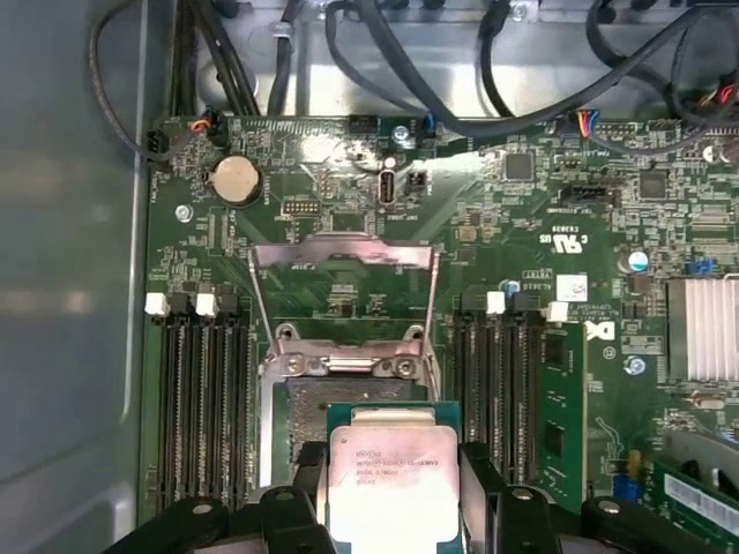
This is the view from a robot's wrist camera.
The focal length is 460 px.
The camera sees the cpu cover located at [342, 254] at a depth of 197 mm.
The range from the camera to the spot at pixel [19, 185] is 130 mm.
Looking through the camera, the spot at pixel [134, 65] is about 191 mm away.
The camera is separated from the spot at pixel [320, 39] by 218 mm.
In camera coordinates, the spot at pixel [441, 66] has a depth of 216 mm.
